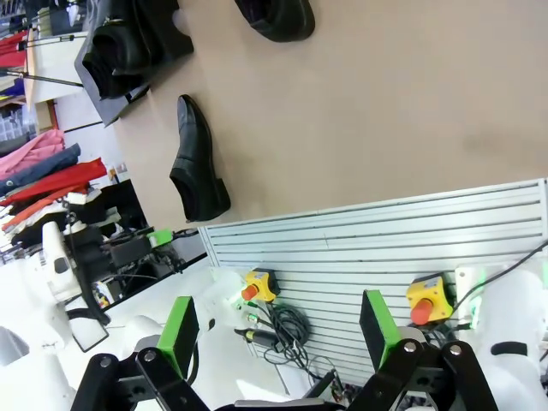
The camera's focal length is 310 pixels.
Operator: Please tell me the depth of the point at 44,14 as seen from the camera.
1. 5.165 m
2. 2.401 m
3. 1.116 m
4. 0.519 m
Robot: 2. 2.401 m
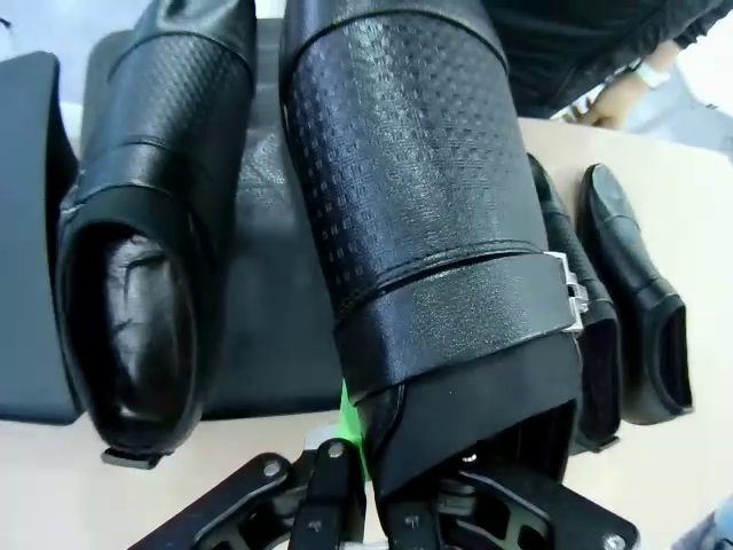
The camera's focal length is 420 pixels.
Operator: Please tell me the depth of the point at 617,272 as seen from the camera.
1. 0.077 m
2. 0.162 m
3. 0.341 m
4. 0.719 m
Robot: 3. 0.341 m
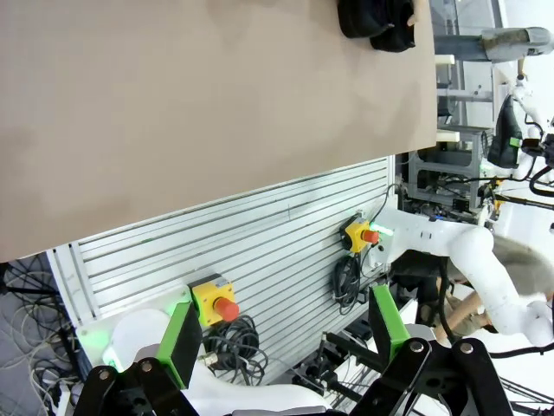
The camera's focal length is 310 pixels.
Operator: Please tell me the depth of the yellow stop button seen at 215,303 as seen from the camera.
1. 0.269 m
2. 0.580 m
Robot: 2. 0.580 m
